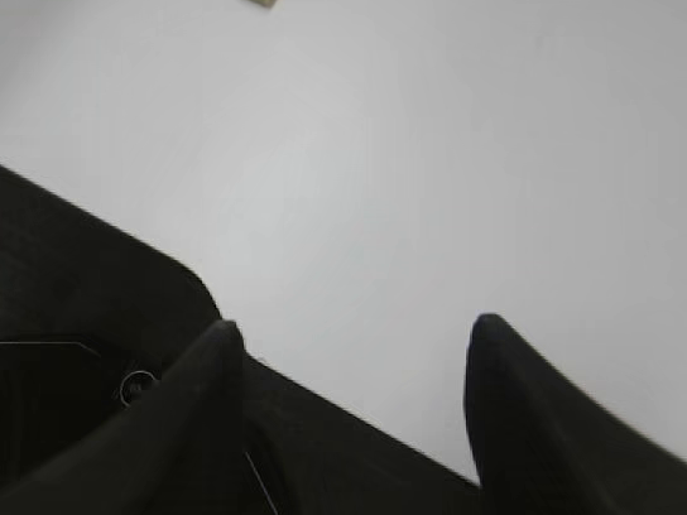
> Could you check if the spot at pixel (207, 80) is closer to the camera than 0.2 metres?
no
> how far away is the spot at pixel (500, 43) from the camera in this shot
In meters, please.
0.357 metres
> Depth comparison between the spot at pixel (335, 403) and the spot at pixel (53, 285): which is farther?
the spot at pixel (53, 285)
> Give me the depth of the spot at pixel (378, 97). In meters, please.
0.349 metres
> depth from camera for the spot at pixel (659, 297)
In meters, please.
0.320 metres
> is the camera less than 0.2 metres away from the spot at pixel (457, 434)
no
